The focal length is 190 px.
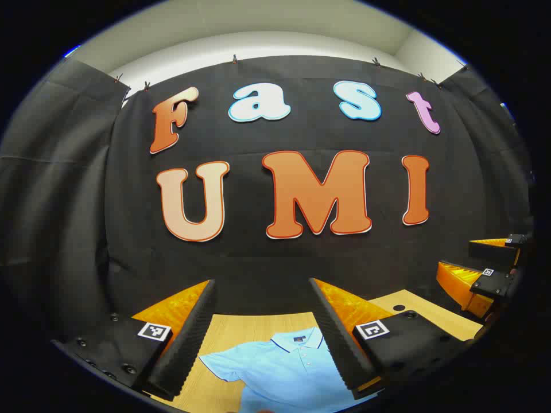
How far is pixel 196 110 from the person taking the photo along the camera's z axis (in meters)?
0.631

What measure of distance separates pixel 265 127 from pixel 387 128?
53.5 cm

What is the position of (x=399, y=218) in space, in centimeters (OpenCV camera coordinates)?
(51.7, 5.1, 63.7)

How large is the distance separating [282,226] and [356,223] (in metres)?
0.273

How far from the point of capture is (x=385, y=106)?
626 millimetres

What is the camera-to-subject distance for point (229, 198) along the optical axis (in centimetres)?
62.8

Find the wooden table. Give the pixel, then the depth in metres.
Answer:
[238,327], 0.553 metres

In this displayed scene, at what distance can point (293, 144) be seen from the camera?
0.635 meters

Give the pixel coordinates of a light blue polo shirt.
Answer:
(281,370)

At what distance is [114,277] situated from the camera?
0.525 m

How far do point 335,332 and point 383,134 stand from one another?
823 mm

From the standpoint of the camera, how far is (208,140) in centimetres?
63.0

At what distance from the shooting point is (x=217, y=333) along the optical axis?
1.628 feet

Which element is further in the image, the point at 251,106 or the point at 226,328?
the point at 251,106

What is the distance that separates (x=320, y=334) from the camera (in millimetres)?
465

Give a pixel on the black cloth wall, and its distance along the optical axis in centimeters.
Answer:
(261, 252), 63.6 centimeters

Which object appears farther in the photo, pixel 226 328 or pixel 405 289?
pixel 405 289

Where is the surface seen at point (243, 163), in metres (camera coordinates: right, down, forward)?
(-0.114, -0.177, 0.632)

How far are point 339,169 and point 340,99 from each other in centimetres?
38.4

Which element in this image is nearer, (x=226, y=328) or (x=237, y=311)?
(x=226, y=328)
